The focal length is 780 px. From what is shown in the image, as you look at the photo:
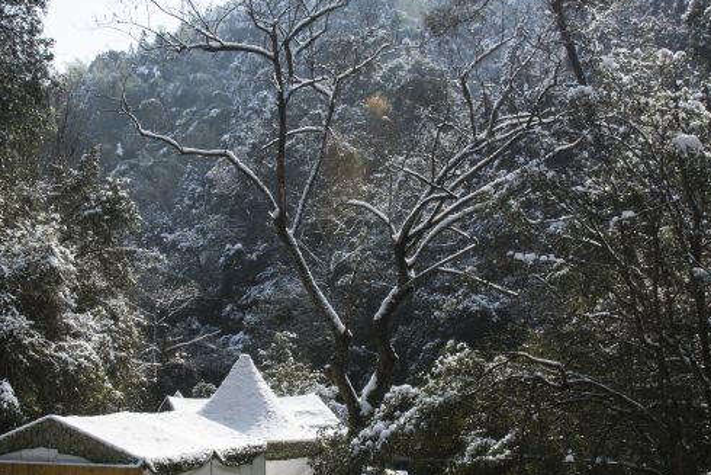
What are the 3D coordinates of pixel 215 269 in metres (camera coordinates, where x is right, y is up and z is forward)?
(-5.54, -1.28, 30.29)

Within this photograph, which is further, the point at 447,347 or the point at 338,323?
the point at 338,323

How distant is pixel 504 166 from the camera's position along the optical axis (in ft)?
61.8

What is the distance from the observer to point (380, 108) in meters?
25.7

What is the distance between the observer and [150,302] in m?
27.0

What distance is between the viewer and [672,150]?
7.57 metres

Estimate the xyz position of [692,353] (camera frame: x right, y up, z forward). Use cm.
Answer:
(357, -124, 841)

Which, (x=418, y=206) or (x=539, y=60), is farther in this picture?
(x=539, y=60)

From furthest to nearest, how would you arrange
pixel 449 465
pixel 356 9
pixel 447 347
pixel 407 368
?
pixel 356 9
pixel 407 368
pixel 447 347
pixel 449 465

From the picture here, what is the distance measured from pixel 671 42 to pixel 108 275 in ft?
56.6

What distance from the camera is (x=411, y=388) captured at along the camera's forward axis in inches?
363

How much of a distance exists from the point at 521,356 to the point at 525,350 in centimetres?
60

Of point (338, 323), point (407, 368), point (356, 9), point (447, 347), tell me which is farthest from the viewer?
point (356, 9)

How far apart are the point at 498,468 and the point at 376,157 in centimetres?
1379

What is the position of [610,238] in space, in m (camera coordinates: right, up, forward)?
(2.51, -0.03, 7.86)

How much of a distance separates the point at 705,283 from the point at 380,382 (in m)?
5.51

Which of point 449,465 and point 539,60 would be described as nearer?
point 449,465

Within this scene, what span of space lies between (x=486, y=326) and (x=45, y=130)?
41.0ft

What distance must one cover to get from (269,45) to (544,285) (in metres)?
6.66

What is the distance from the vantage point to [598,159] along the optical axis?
339 inches

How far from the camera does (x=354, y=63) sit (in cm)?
1246

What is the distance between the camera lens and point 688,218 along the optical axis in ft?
26.6

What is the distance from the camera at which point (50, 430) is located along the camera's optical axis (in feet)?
31.1
